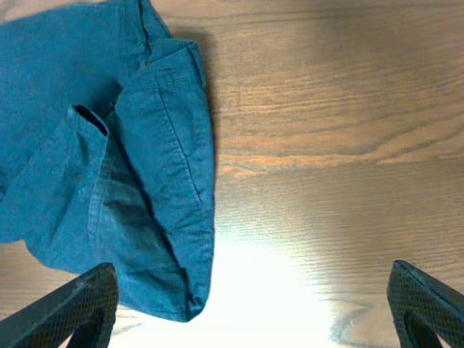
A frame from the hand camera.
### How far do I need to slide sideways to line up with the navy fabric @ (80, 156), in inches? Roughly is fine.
left: 8in

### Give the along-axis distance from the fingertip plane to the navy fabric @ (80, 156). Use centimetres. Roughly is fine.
26cm

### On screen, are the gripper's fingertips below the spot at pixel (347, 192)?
yes

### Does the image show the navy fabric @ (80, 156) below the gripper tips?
no

